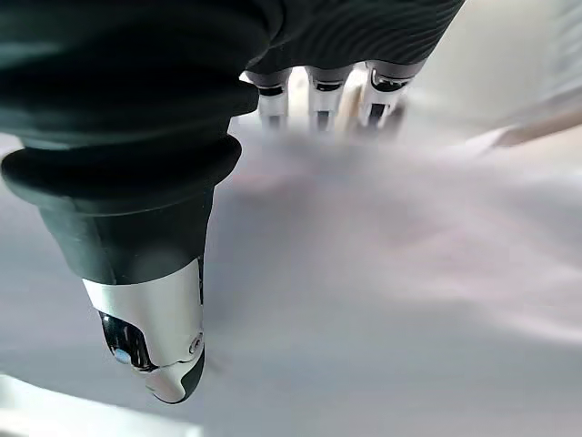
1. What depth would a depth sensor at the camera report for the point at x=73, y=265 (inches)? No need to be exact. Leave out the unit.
3
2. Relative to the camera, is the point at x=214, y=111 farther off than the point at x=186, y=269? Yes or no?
no
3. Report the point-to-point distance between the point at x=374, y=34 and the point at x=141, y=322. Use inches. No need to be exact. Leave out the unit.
4
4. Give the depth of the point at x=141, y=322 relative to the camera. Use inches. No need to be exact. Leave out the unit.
3
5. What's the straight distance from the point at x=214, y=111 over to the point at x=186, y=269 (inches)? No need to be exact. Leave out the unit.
2
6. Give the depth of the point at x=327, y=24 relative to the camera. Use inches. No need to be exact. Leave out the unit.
3
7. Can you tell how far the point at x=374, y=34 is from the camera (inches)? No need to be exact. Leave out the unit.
3
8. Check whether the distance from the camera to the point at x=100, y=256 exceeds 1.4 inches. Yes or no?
yes
